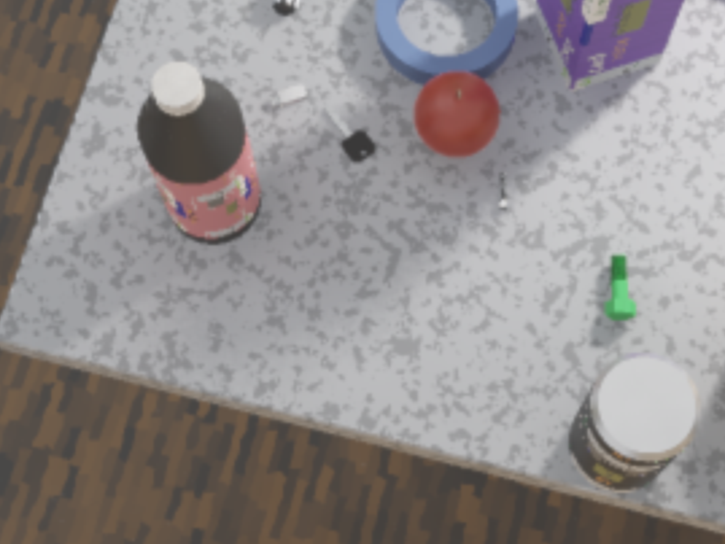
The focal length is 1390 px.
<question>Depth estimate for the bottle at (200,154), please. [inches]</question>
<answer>34.2 in</answer>
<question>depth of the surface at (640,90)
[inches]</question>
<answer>40.9 in</answer>
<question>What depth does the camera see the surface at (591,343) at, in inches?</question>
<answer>38.6 in</answer>
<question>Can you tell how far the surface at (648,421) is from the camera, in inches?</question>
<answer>33.0 in</answer>
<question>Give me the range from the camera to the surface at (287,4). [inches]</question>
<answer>41.3 in</answer>
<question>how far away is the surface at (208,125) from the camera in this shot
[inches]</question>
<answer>33.9 in</answer>
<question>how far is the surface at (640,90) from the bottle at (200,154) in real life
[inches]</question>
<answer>14.1 in</answer>
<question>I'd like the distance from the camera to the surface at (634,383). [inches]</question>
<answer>33.3 in</answer>
